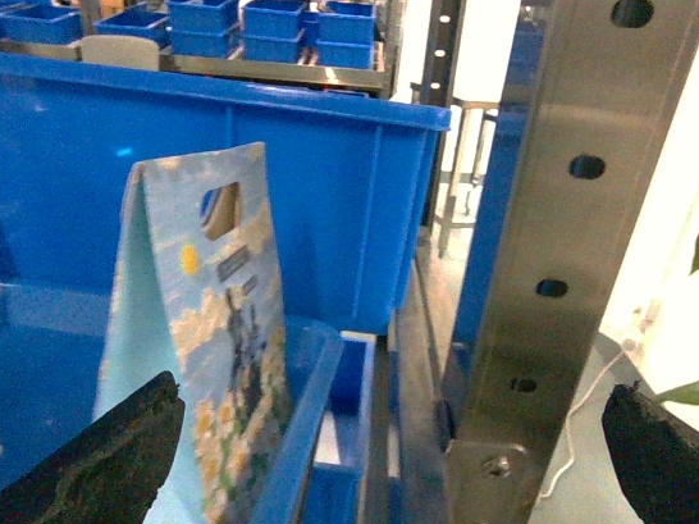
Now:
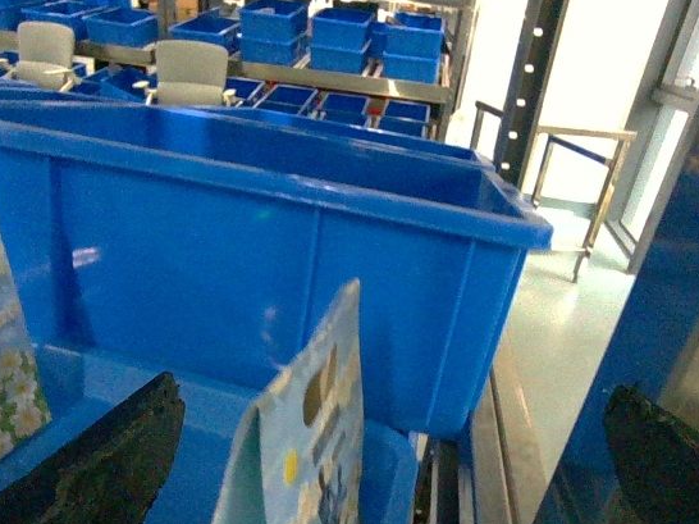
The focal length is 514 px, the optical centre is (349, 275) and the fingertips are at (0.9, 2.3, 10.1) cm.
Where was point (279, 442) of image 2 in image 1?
[172, 225]
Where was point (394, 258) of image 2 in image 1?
[308, 152]
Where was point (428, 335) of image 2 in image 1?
[346, 226]
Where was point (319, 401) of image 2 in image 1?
[221, 226]
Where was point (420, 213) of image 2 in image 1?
[326, 102]
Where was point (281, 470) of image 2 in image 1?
[176, 252]
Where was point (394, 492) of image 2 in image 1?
[319, 366]
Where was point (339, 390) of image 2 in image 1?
[247, 234]
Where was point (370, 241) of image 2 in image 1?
[283, 137]
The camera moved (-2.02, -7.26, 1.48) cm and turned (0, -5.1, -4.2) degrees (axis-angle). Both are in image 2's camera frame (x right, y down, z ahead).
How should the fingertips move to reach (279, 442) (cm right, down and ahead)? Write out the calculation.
Match in image 1: (172, 225)
Lens distortion: small
Without the rotation = (172, 225) rotated by (0, 5.1, 4.2) degrees = (226, 215)
Shift in y = 215 − 442 = -227 px
Pixels from centre = 215 − 275 = -60 px
Depth = (focal length × move down − pixels from centre × move ahead) ÷ shift = (514 × (-7.26) − (-60) × 1.48) ÷ (-227) = (-3731.64 − (-88.8)) ÷ (-227) = -3642.84 ÷ (-227) = 16.0 cm
Right of the camera = (x − centre x) × depth ÷ focal length = (279 − 349) × 16.0 ÷ 514 = -2.2 cm
Down from the camera = (y − centre y) × depth ÷ focal length = (442 − 275) × 16.0 ÷ 514 = 5.2 cm
Offset = (right, down, depth) − fingertips = (-2.2, 5.2, 16.0) − (0.9, 2.3, 10.1) = (-3.1, 2.9, 5.9) cm
Between the fingers? no
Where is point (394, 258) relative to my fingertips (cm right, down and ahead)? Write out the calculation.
Match in image 1: (308, 152)
Lens distortion: small
Without the rotation = (308, 152) rotated by (0, 5.1, 4.2) degrees = (363, 151)
Shift in y = 151 − 258 = -107 px
Pixels from centre = 151 − 275 = -124 px
Depth = (focal length × move down − pixels from centre × move ahead) ÷ shift = (514 × (-7.26) − (-124) × 1.48) ÷ (-107) = (-3731.64 − (-183.52)) ÷ (-107) = -3548.12 ÷ (-107) = 33.2 cm
Right of the camera = (x − centre x) × depth ÷ focal length = (394 − 349) × 33.2 ÷ 514 = 2.9 cm
Down from the camera = (y − centre y) × depth ÷ focal length = (258 − 275) × 33.2 ÷ 514 = -1.1 cm
Offset = (right, down, depth) − fingertips = (2.9, -1.1, 33.2) − (0.9, 2.3, 10.1) = (2.0, -3.4, 23.1) cm
Between the fingers? no
